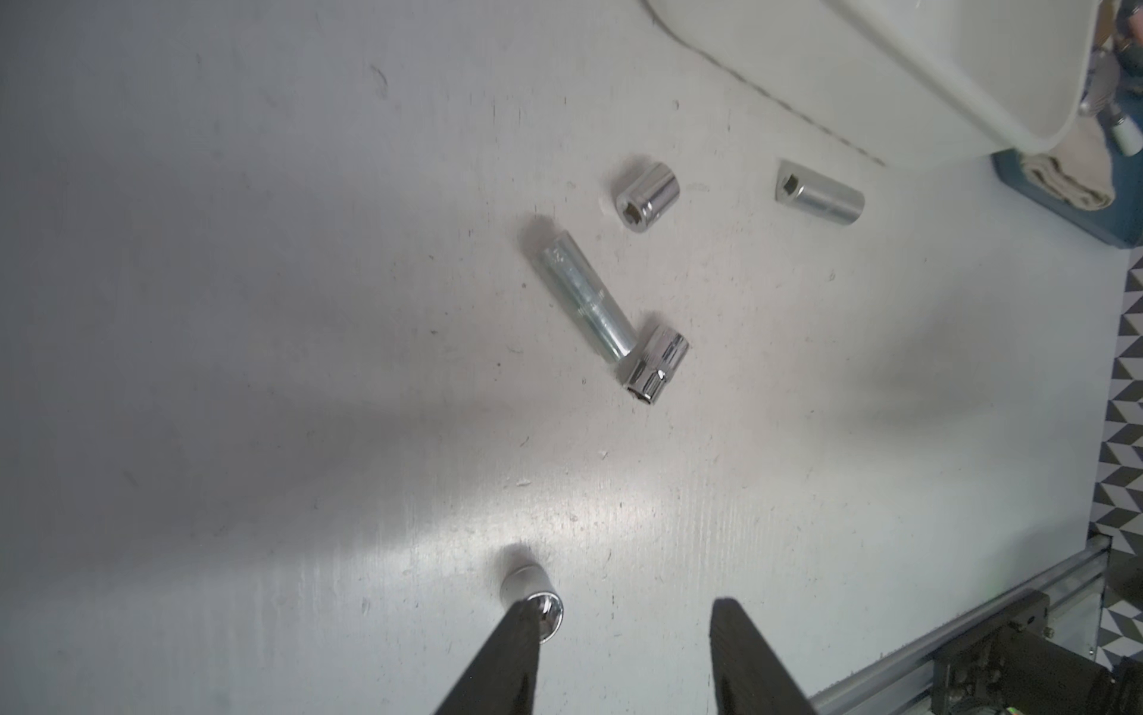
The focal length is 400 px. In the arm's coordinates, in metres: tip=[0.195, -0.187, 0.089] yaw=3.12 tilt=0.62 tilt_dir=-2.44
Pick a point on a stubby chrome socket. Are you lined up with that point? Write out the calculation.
Stubby chrome socket: pixel (664, 351)
Spot straight below the gripper: (508, 497)
Error right in the image ≈ 0.067 m
Error up in the image ≈ 0.054 m
Image right, in the arm's axes = (cos(yaw), sin(yaw)) = (cos(3.12), sin(3.12)) = (-1.000, 0.022)
Image up, in the arm's axes = (-sin(yaw), cos(yaw)) = (-0.022, -1.000)
Move = error right * image right + error up * image up = 0.067 * (-1.000, 0.022) + 0.054 * (-0.022, -1.000) = (-0.068, -0.053) m
Goal = tip + move = (0.195, -0.187) + (-0.068, -0.053) = (0.127, -0.240) m
Distance to move = sqrt((-0.068)^2 + (-0.053)^2) = 0.086 m
Lined up (within 0.02 m)? 0.086 >= 0.02, so no
